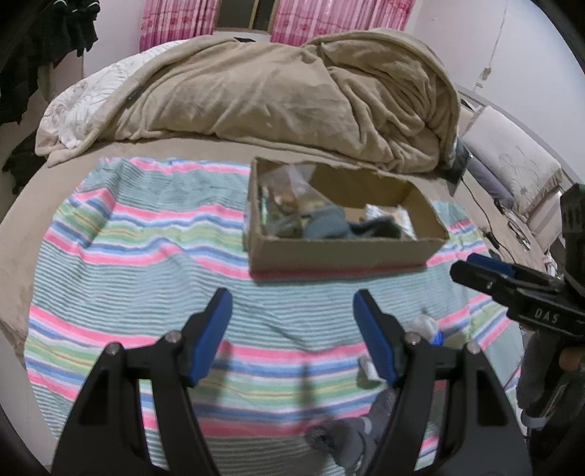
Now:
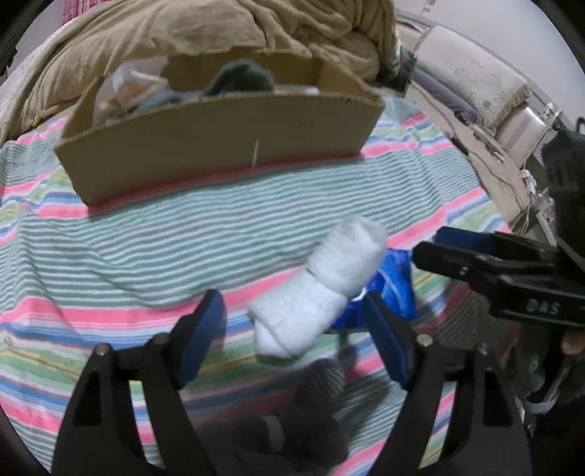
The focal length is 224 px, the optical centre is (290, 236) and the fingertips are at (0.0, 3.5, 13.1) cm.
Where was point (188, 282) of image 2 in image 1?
[332, 339]
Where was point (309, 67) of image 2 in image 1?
[402, 189]
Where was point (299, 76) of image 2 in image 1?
[394, 196]
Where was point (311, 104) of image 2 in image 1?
[413, 244]
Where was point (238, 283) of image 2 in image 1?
[357, 342]
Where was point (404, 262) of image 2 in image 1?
[440, 339]
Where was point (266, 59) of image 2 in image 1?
[379, 181]
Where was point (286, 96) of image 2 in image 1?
[405, 241]
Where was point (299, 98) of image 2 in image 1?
[410, 242]
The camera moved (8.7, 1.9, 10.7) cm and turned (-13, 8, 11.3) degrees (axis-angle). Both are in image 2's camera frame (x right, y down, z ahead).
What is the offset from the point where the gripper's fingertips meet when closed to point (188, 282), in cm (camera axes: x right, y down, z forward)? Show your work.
Match in image 1: (332, 339)
Lens distortion: too large to triangulate
Depth ≈ 12.1 cm
Right of the camera ≈ -6.1 cm
Down from the camera ≈ 2.7 cm
From the fingertips = (right, down, depth) - fingertips = (-6.1, 2.7, 12.1) - (0.0, 3.5, 13.1) = (-6.1, -0.8, -1.0) cm
Between the fingers? no
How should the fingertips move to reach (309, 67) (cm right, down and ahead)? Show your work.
Match in image 1: (402, 189)
Lens distortion: too large to triangulate
Depth ≈ 20.7 cm
Right of the camera ≈ 2.2 cm
Down from the camera ≈ -19.7 cm
From the fingertips = (right, down, depth) - fingertips = (2.2, -19.7, 20.7) - (0.0, 3.5, 13.1) = (2.2, -23.2, 7.6) cm
Between the fingers? no
